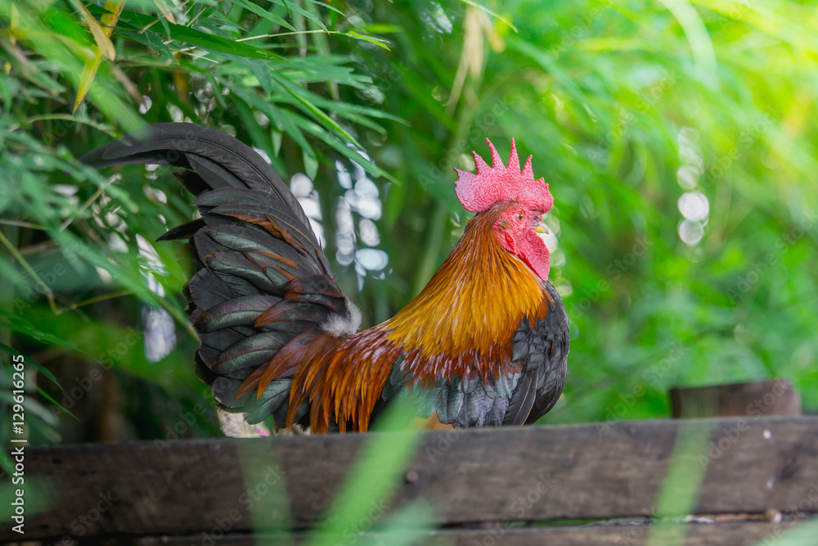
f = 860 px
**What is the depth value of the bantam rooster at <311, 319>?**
The z-distance from the camera to the bantam rooster at <311, 319> is 26.8 inches.

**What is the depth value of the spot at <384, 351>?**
The z-distance from the camera to the spot at <384, 351> is 26.0 inches.

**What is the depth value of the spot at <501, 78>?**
The z-distance from the camera to the spot at <501, 78> is 35.9 inches.

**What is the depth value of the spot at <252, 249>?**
The z-distance from the camera to the spot at <252, 249> is 25.4 inches.

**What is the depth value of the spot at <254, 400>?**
The z-distance from the camera to the spot at <254, 400> is 25.4 inches.

